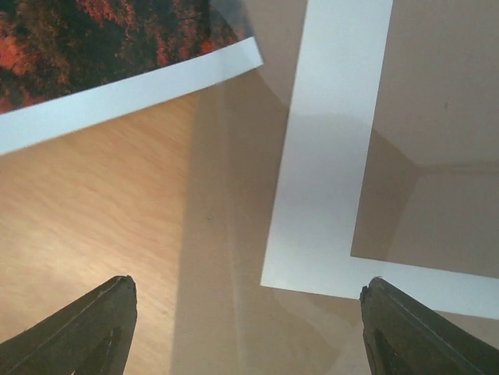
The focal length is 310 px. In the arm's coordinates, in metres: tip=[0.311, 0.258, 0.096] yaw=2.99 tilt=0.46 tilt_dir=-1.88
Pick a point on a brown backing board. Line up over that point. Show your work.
Brown backing board: at (234, 234)
Where the gripper would land: (238, 243)
Offset right in the image ≈ -0.003 m
Offset up in the image ≈ 0.006 m
Image right, in the arm's axes = (cos(yaw), sin(yaw)) = (cos(2.99), sin(2.99)) = (-0.989, 0.151)
Image up, in the arm's axes = (-sin(yaw), cos(yaw)) = (-0.151, -0.989)
Move = offset right × image right + offset up × image up = -0.003 × (-0.989, 0.151) + 0.006 × (-0.151, -0.989) = (0.002, -0.006) m
New position = tip + move = (0.311, 0.258) + (0.002, -0.006) = (0.313, 0.252) m
Length of the move = √(0.002² + (-0.006)²) = 0.006 m
Lined up already (within 0.02 m)? 0.006 < 0.02, so yes
